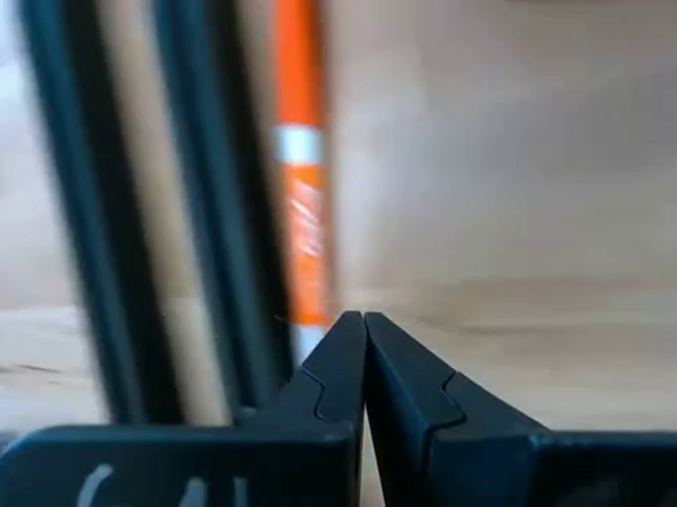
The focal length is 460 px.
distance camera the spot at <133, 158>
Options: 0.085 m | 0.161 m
0.161 m
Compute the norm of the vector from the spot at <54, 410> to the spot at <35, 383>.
0.015 m
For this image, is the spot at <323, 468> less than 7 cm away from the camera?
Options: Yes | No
Yes
